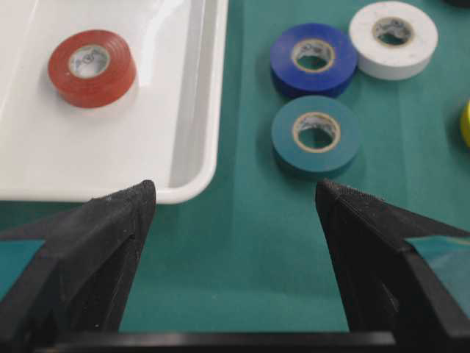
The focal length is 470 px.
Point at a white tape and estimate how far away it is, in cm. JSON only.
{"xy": [393, 36], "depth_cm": 43.7}
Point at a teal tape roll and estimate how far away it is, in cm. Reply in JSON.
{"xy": [317, 113], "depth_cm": 38.3}
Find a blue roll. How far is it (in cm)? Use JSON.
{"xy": [311, 40], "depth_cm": 41.8}
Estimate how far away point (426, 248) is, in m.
0.098
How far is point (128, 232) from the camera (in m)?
0.135
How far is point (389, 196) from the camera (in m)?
0.367
